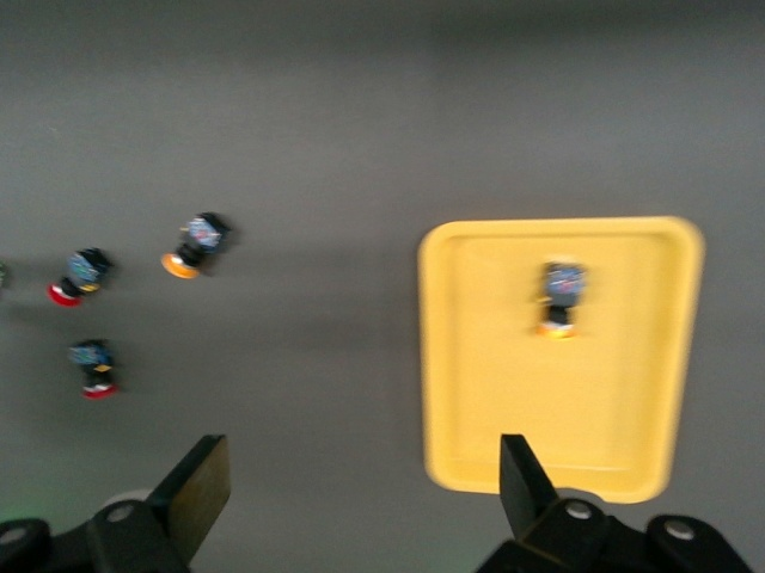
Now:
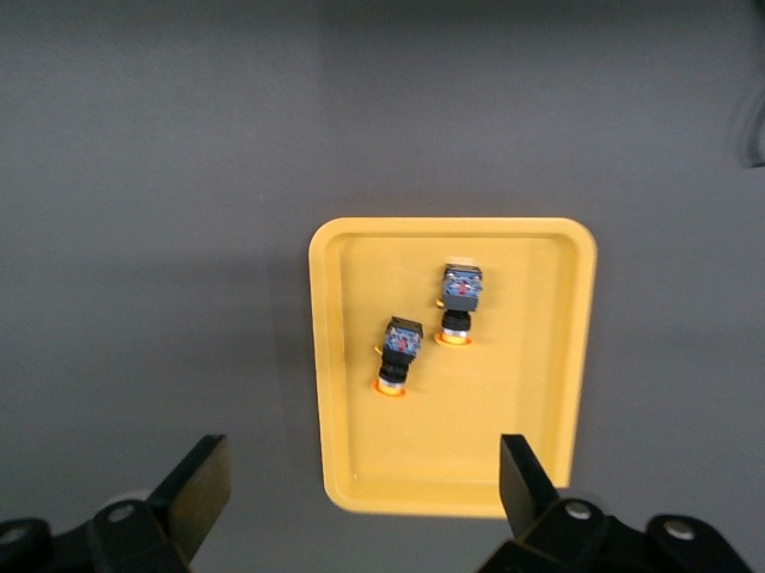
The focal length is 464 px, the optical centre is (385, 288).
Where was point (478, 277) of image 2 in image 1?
[581, 274]
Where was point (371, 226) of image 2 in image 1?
[480, 229]
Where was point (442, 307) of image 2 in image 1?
[545, 302]
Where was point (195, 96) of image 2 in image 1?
[318, 115]
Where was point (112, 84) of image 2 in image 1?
[246, 108]
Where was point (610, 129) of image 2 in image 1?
[719, 128]
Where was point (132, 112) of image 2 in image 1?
[262, 132]
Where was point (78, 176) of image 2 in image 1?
[215, 189]
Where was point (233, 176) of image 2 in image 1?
[351, 185]
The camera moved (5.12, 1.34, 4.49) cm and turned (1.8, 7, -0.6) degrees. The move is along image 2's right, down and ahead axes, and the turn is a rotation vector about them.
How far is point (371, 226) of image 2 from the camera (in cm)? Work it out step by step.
In image 1: (480, 229)
Lens distortion: small
With the camera's turn undone = (480, 229) rotated by (-1.8, -7, 0.6) degrees = (422, 245)
Shift in x = 422 − 371 = 51 px
Pixels from centre = 422 − 385 = 37 px
Depth = (focal length × move right − pixels from centre × move ahead) ÷ shift = (464 × 5.12 − 37 × 4.49) ÷ 51 = (2375.68 − 166.13) ÷ 51 = 2209.55 ÷ 51 = 43.3 cm
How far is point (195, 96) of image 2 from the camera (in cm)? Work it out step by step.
In image 1: (318, 115)
Lens distortion: small
With the camera's turn undone = (318, 115) rotated by (-1.8, -7, 0.6) degrees = (262, 126)
Shift in x = 262 − 195 = 67 px
Pixels from centre = 262 − 385 = -123 px
Depth = (focal length × move right − pixels from centre × move ahead) ÷ shift = (464 × 5.12 − (-123) × 4.49) ÷ 67 = (2375.68 − (-552.27)) ÷ 67 = 2927.95 ÷ 67 = 43.7 cm
